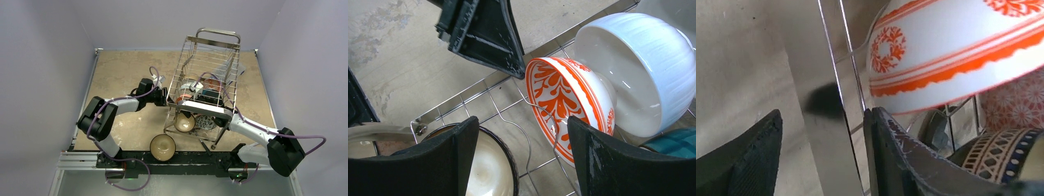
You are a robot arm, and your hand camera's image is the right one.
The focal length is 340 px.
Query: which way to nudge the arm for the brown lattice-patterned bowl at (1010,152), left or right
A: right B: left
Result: A
